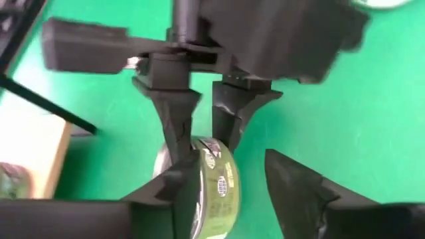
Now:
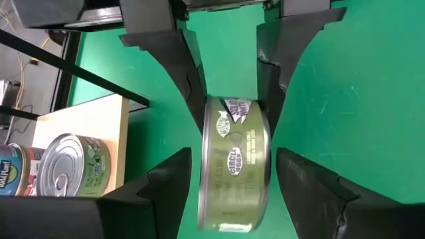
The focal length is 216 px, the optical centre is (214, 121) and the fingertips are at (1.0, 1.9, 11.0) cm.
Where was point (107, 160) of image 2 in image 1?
[27, 194]
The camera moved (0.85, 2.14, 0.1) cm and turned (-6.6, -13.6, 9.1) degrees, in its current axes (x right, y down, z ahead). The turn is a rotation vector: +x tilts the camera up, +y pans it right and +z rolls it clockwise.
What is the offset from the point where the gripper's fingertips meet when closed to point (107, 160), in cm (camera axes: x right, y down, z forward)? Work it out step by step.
In image 1: (27, 194)
Lens distortion: small
Corrected for the turn = (27, 194) rotated by (6.6, 13.6, -9.1) degrees = (116, 179)
Parallax in y = 179 - 160 = 19 px
Pixels from centre = 179 - 121 = 58 px
Depth = (focal length * move down - pixels from centre * move ahead) / parallax = (216 * 2.14 - 58 * 0.1) / 19 = (462.24 - 5.8) / 19 = 456.44 / 19 = 24.0 cm
Right of the camera = (x - centre x) * depth / focal length = (107 - 214) * 24.0 / 216 = -11.9 cm
Down from the camera = (y - centre y) * depth / focal length = (160 - 121) * 24.0 / 216 = 4.3 cm
Offset = (right, down, depth) - fingertips = (-11.9, 4.3, 24.0) - (1.0, 1.9, 11.0) = (-12.9, 2.4, 13.0) cm
If I closed now, would that point be between the fingertips? no
